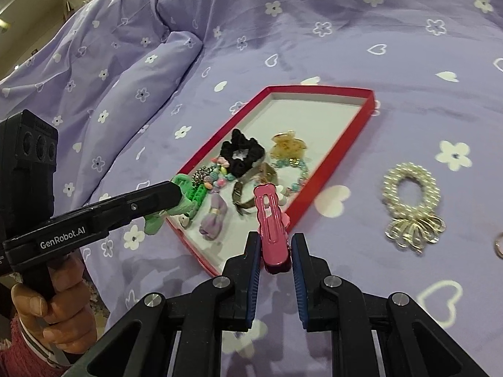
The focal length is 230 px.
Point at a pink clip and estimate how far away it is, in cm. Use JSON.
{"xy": [272, 229], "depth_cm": 12.8}
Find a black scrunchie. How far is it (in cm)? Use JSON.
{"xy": [239, 143], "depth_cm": 32.3}
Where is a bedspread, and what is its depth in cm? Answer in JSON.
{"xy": [422, 48], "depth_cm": 27.9}
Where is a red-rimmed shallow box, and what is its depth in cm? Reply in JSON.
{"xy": [327, 116], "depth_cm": 31.3}
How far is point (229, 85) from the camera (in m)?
0.499
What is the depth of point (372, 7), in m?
0.332
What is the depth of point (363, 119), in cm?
25.9
